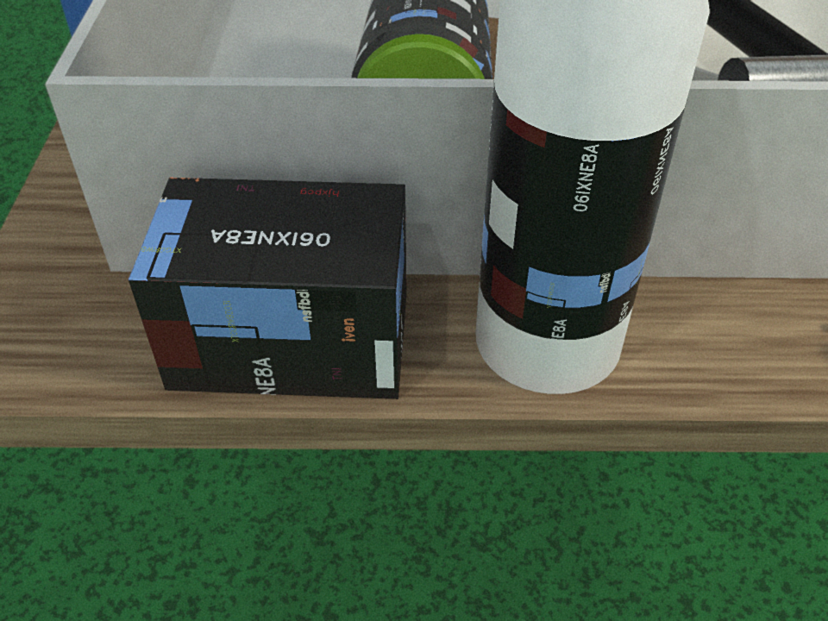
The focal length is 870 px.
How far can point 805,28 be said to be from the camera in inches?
24.70

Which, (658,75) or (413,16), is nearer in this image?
(658,75)

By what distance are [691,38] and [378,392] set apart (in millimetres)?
214

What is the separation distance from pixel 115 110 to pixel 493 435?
0.790ft

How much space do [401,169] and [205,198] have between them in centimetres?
9.7

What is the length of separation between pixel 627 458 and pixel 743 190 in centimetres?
105.6

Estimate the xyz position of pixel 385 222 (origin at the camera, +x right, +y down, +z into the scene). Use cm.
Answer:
(-1.3, -4.0, 39.8)

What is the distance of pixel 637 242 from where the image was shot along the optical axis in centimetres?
36.8

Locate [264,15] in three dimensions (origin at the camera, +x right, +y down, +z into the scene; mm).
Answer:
(-119, -234, 687)

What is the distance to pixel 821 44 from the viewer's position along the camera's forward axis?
61.9 centimetres

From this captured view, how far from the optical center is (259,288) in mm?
373

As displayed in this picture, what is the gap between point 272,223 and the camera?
0.398m

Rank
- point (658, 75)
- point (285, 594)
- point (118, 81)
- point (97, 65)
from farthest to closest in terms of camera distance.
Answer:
point (285, 594) > point (97, 65) > point (118, 81) > point (658, 75)

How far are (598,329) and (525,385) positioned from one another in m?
0.051

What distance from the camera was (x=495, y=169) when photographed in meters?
0.361

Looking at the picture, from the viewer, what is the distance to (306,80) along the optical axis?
1.325 ft

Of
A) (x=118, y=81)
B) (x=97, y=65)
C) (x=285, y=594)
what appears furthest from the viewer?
(x=285, y=594)

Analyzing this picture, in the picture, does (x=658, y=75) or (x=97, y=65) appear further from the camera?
(x=97, y=65)

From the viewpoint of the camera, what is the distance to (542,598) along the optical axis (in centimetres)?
126.6

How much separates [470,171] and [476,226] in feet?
0.120

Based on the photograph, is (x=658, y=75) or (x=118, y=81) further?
(x=118, y=81)

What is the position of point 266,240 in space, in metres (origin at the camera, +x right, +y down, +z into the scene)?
(-0.067, -0.032, 0.390)

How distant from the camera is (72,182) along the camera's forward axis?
545 millimetres
